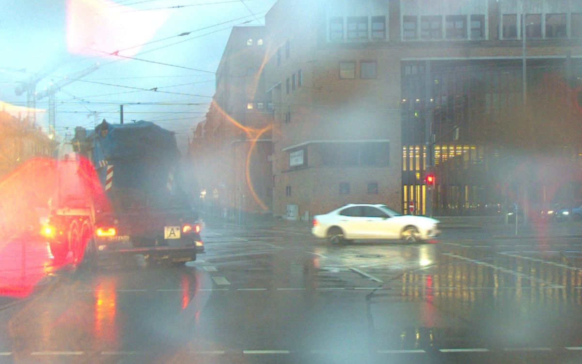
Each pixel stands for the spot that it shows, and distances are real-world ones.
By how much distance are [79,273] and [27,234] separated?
109 inches

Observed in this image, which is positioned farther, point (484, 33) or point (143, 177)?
point (484, 33)

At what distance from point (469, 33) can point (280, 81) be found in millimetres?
21184

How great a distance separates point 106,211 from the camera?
736 inches

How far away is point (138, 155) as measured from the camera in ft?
61.9

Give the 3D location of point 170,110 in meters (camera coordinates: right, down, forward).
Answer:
(-2.93, -1.66, 19.19)

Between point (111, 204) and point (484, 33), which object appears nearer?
point (111, 204)

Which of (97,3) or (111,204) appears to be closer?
(97,3)

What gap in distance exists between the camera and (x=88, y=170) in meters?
18.4

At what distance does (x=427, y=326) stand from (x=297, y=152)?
63915mm

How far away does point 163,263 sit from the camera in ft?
61.2

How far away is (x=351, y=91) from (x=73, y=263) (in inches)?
1979

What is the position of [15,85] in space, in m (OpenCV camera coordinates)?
(-3.84, -1.27, 11.08)

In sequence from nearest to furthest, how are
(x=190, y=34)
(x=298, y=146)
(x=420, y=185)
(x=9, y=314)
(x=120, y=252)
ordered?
1. (x=9, y=314)
2. (x=120, y=252)
3. (x=190, y=34)
4. (x=420, y=185)
5. (x=298, y=146)

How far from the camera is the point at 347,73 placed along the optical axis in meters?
74.2

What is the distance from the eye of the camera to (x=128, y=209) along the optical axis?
61.8ft

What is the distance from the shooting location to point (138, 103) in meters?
18.8

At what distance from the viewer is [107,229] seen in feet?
58.2

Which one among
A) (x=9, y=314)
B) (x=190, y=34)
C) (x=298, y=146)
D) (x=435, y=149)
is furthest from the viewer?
(x=298, y=146)

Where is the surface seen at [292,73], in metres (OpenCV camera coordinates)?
(0.14, -9.72, 74.05)

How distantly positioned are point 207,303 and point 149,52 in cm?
587

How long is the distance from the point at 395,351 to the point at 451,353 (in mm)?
601

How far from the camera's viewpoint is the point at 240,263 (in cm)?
1908
